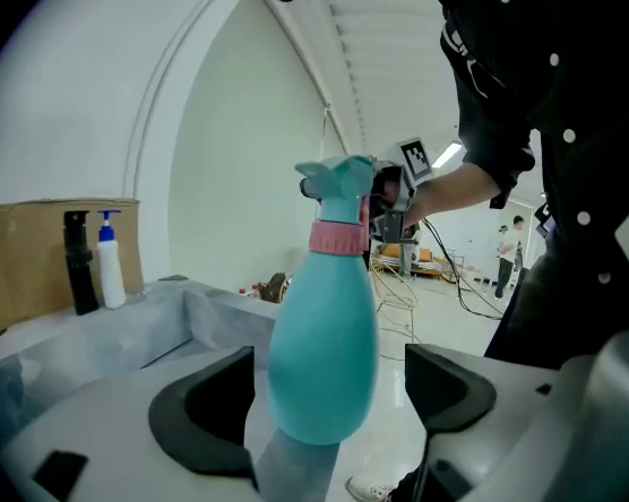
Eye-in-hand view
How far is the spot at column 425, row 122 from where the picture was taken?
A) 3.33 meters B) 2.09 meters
B
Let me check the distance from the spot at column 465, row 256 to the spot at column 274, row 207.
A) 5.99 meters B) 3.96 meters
B
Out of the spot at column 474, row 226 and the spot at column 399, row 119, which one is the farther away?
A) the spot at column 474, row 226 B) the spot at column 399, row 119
A
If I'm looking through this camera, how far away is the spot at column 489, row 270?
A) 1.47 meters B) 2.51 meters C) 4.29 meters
B
